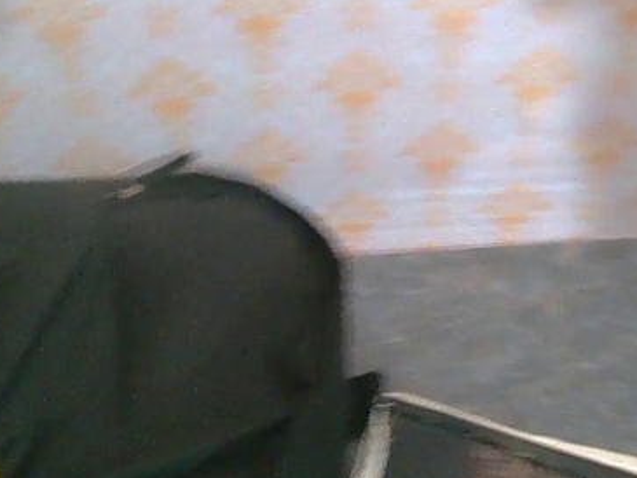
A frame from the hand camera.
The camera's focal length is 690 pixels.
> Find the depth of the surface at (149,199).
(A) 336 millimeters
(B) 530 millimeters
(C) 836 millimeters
B
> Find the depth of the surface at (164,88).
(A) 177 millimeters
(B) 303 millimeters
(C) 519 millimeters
C
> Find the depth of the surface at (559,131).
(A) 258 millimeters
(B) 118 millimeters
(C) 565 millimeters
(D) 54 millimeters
C
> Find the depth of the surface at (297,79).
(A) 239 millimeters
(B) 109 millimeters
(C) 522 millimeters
C
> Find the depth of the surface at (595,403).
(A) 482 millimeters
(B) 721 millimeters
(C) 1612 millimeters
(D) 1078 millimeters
A
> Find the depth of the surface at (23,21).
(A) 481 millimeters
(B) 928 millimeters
A
